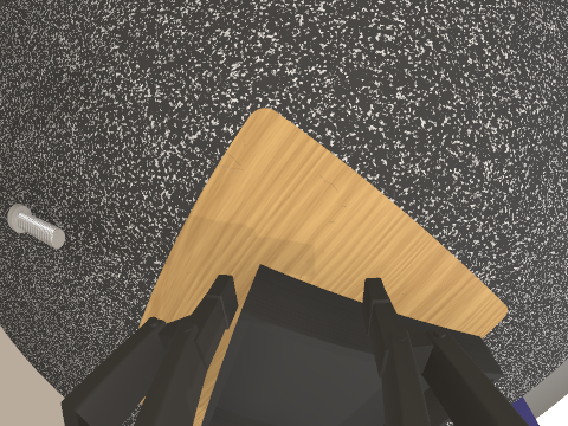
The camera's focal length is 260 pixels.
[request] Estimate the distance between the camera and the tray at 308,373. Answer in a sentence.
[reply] That's 16.9 cm.
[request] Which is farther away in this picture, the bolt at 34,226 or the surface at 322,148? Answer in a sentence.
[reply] The bolt at 34,226 is deeper.
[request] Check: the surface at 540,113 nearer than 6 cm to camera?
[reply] nope
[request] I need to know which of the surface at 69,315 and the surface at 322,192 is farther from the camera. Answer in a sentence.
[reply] The surface at 69,315 sits farther back.
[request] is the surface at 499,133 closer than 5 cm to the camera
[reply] nope
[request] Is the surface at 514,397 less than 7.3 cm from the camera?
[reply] nope
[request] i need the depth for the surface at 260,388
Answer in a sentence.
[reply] Its depth is about 18.3 cm.
